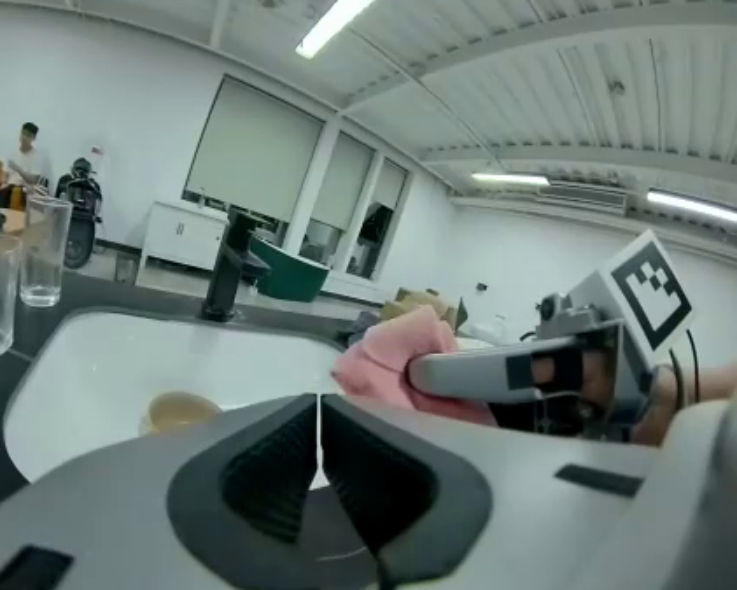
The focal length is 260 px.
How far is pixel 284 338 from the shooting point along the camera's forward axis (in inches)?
17.98

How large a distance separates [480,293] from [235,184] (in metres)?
4.517

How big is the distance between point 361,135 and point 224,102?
6.940 ft

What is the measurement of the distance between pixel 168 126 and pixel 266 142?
1.311m

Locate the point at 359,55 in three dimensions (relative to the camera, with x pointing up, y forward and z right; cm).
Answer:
(250.6, 216.2, 3.0)

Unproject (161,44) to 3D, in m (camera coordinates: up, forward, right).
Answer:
(3.004, 1.696, -2.308)

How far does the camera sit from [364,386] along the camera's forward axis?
16.8 cm

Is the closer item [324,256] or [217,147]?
[217,147]

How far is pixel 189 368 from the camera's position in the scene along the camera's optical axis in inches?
10.40

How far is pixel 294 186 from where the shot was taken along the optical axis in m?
3.509

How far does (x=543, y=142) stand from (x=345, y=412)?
3.884 meters

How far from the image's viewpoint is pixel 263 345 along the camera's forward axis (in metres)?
0.400

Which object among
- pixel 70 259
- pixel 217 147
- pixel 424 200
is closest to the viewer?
pixel 70 259

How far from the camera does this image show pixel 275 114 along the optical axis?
296.4 cm

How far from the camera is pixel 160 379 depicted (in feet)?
0.728

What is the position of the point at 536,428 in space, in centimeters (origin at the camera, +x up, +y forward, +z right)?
(-8.8, 16.0, 11.3)

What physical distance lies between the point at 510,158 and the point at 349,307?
3.175 m

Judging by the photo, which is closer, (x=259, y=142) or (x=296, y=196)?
(x=259, y=142)

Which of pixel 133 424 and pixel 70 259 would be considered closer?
pixel 133 424

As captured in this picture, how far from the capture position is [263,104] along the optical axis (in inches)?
110.91

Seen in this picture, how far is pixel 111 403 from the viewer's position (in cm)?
15.8

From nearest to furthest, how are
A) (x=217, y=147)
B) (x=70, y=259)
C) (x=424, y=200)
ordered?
(x=70, y=259) < (x=217, y=147) < (x=424, y=200)

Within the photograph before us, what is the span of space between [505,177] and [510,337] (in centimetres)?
253.7
